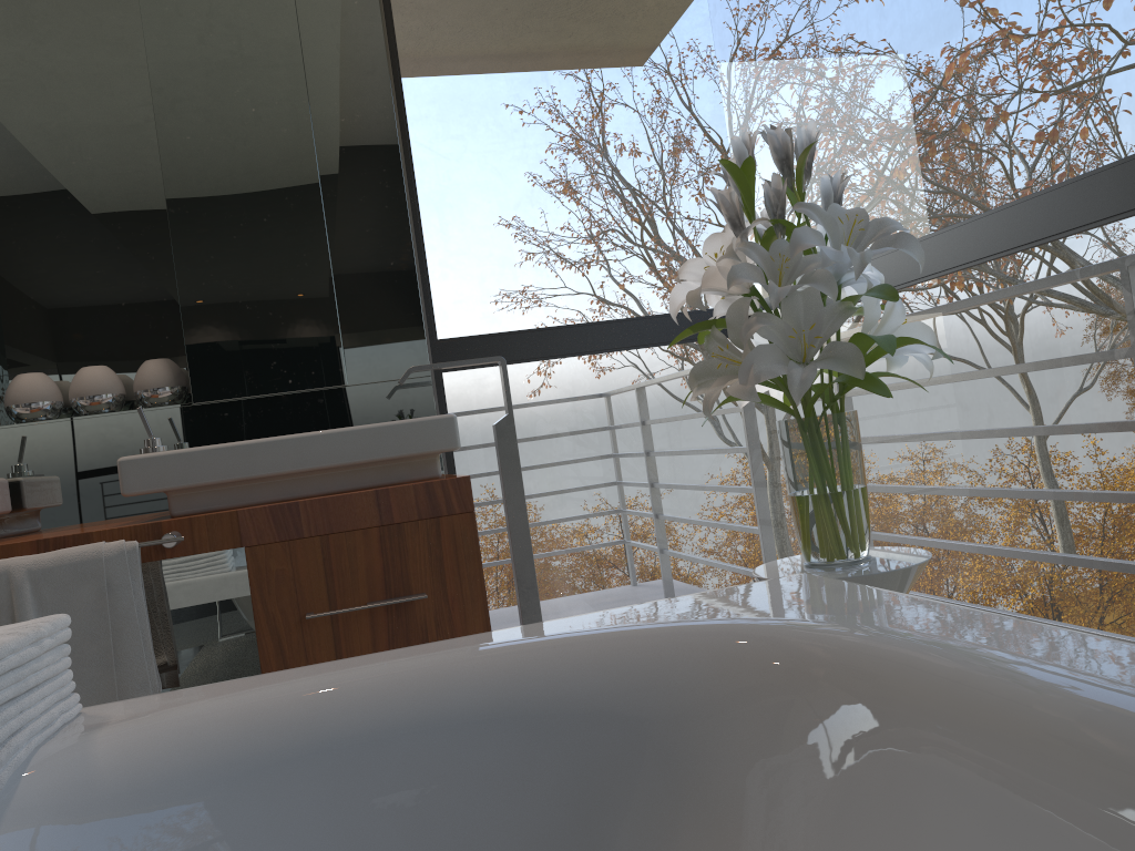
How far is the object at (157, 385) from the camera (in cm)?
262.9
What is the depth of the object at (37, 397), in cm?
255.4
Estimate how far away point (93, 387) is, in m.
2.53
